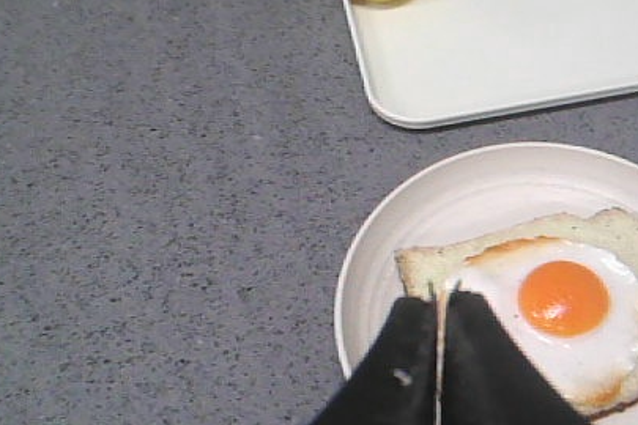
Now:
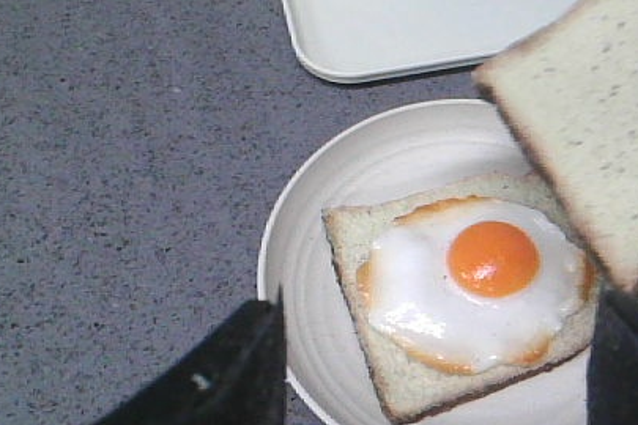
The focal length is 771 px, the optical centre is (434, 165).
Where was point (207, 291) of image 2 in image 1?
[285, 330]
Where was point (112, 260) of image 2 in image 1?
[198, 299]
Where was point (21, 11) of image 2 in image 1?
[116, 67]
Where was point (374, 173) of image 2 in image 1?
[444, 215]
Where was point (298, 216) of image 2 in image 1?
[372, 257]
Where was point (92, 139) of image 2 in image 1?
[179, 184]
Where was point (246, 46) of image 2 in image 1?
[321, 95]
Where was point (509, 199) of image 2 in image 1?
[578, 239]
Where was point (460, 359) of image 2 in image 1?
hidden
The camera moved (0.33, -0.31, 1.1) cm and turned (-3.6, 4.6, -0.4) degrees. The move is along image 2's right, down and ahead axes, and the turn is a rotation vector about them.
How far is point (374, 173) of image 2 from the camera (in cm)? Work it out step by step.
In image 1: (444, 215)
Lens distortion: small
With the camera's turn undone = (444, 215) rotated by (3.6, -4.6, 0.4) degrees = (382, 166)
Shift in x = 382 - 374 = 8 px, too small to triangulate
Depth by eye ≈ 40.2 cm
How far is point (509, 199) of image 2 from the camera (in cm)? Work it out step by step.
In image 1: (578, 239)
Lens distortion: small
With the camera's turn undone = (578, 239) rotated by (3.6, -4.6, 0.4) degrees = (514, 191)
Shift in y = 191 - 199 = -8 px, too small to triangulate
Depth by eye ≈ 37.8 cm
